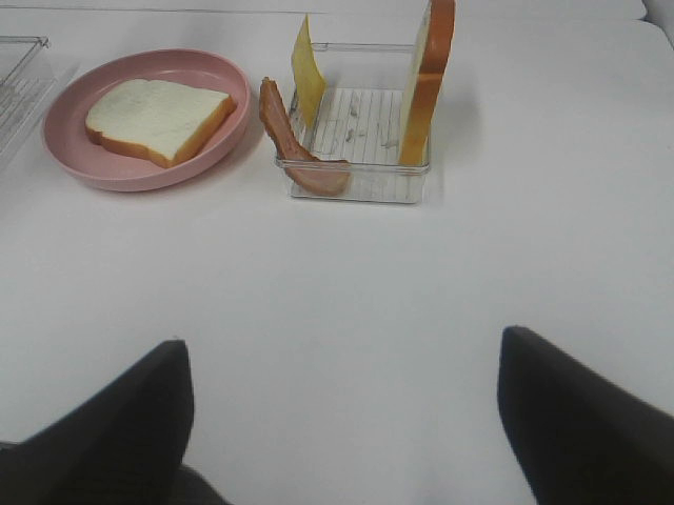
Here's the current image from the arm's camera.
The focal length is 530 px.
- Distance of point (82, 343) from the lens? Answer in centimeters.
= 39.6
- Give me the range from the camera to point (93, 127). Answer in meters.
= 0.520
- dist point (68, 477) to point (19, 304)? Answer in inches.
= 16.3
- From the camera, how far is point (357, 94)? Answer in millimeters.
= 583
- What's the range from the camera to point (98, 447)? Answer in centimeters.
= 7.7
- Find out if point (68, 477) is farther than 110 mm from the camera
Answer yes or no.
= No.
